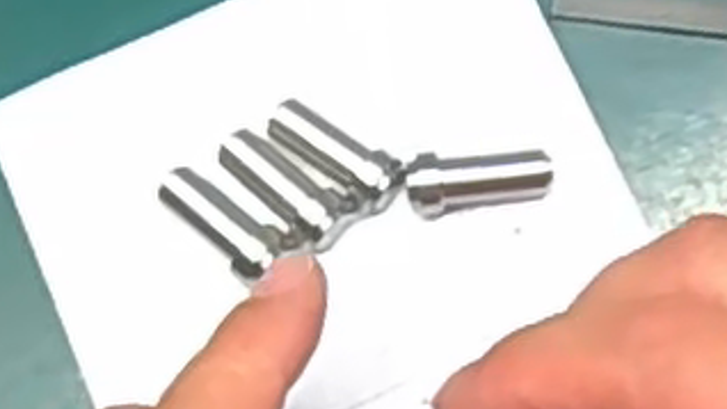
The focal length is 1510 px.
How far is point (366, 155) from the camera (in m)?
0.276
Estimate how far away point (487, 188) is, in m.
0.274
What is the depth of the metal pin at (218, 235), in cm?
27.4
